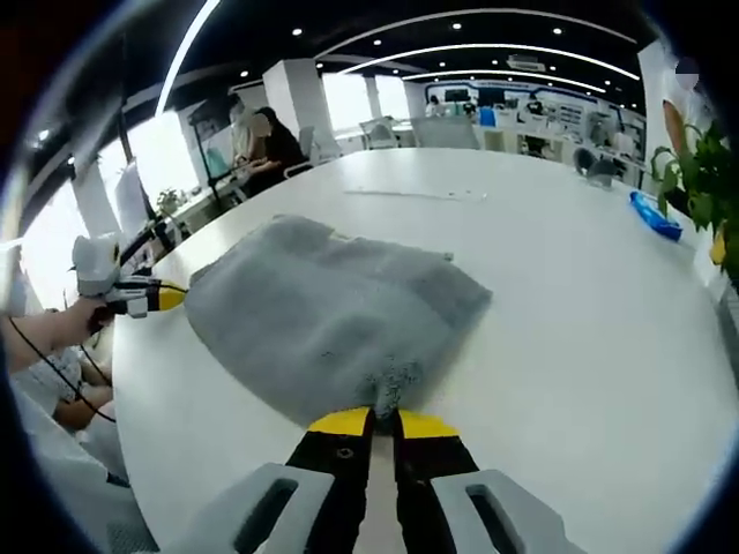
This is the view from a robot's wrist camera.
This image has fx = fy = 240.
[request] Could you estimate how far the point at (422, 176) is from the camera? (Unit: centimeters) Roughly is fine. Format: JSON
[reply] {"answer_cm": 50}
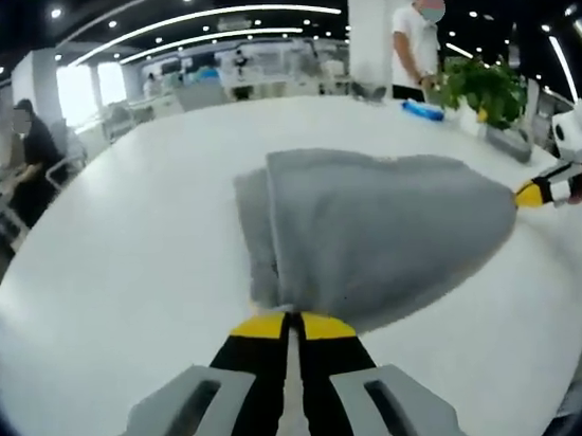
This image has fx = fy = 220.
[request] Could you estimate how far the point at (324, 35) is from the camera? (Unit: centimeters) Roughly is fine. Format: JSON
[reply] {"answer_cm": 389}
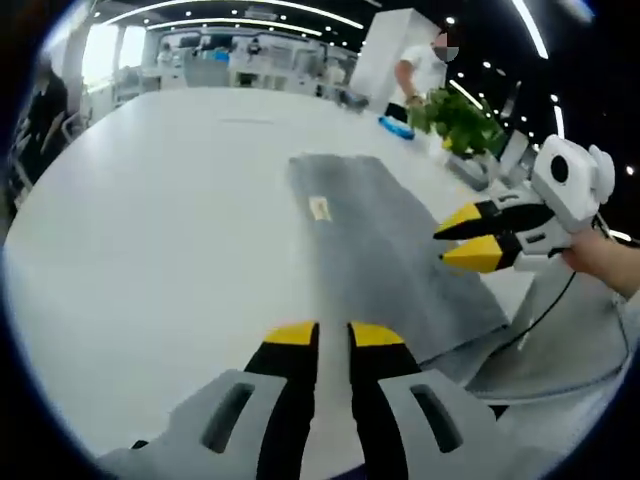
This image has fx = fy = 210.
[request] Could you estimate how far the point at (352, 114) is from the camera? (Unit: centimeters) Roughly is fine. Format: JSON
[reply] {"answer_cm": 87}
